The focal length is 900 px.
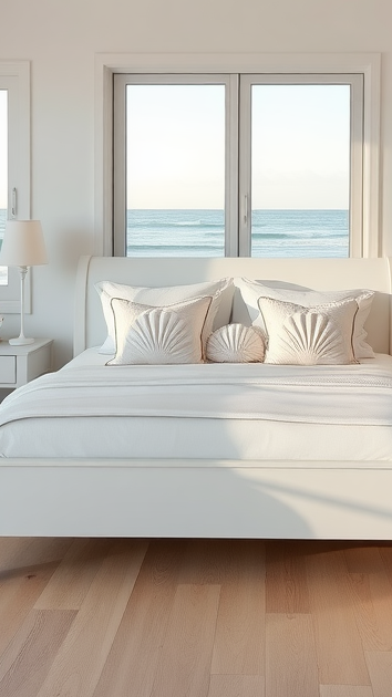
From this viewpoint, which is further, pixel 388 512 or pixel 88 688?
pixel 388 512

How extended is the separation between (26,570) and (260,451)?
3.14 feet

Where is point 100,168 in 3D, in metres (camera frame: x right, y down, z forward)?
(-0.54, -1.01, 4.99)

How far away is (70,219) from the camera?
5065 millimetres

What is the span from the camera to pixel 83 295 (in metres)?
4.93

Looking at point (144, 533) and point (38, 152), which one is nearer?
point (144, 533)

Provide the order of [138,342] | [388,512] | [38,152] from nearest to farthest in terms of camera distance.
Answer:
[388,512] → [138,342] → [38,152]

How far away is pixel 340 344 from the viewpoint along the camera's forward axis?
4.20 meters

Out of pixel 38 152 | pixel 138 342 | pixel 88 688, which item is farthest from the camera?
pixel 38 152

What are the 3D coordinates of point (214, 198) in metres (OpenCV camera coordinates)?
(0.11, -0.87, 5.13)

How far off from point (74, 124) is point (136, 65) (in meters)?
0.48

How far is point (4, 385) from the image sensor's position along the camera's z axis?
4.67 meters

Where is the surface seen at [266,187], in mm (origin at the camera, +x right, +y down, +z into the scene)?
(404, -926, 5089)

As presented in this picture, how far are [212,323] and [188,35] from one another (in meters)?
1.65

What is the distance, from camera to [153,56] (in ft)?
16.0

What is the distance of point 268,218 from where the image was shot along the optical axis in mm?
5106

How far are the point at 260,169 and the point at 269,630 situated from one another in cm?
295

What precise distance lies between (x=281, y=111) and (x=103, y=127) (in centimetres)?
102

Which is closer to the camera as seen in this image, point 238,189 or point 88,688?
point 88,688

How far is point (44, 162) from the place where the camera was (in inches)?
198

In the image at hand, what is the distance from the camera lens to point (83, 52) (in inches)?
194

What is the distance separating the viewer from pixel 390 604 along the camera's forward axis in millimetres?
2992

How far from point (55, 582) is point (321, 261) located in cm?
240
